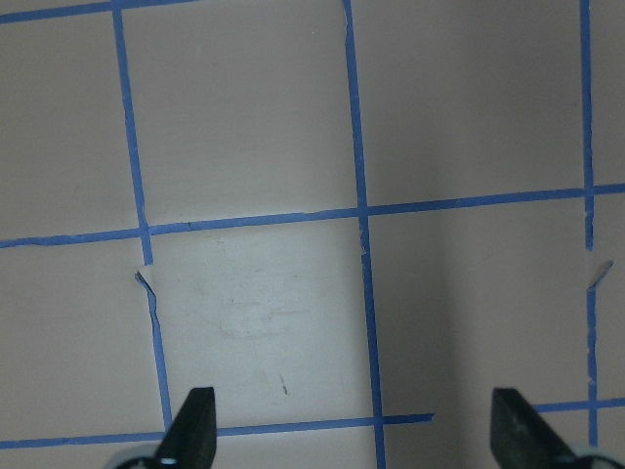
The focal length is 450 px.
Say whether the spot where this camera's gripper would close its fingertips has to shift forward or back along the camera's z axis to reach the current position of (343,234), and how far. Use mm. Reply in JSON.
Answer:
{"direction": "forward", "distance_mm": 332}

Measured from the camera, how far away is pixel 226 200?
0.49 meters

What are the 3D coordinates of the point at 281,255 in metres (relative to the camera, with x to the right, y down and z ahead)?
(-0.039, 0.024, 0.497)

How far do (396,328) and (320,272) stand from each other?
0.11 m

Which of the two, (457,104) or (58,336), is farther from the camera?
(58,336)

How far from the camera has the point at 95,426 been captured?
0.53 m

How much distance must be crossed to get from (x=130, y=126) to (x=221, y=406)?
0.33 meters

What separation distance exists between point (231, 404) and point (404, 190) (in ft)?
1.02

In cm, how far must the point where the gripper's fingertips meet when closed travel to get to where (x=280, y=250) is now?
34.2

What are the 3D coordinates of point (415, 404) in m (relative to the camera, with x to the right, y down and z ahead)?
(0.112, 0.193, 0.512)

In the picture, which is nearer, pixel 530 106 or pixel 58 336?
pixel 530 106

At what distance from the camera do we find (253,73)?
1.560 ft

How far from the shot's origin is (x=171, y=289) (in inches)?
19.86

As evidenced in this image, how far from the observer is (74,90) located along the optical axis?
48.2 cm

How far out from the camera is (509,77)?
471 mm

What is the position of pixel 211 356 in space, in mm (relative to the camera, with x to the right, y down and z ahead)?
(-119, 139, 512)

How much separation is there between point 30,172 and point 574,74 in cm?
59.0

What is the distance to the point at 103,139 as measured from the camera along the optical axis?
1.598ft

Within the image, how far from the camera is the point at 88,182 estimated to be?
49.3cm

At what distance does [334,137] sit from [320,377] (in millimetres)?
268

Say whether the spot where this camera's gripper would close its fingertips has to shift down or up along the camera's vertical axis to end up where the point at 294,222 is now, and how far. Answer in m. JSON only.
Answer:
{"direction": "up", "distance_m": 0.071}

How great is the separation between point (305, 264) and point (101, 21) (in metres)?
0.34

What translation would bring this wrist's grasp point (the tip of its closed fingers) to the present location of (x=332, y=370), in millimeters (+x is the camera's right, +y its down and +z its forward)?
(6, 96, 350)

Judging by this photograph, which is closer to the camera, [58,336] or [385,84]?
[385,84]

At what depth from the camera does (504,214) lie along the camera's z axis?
1.596 feet
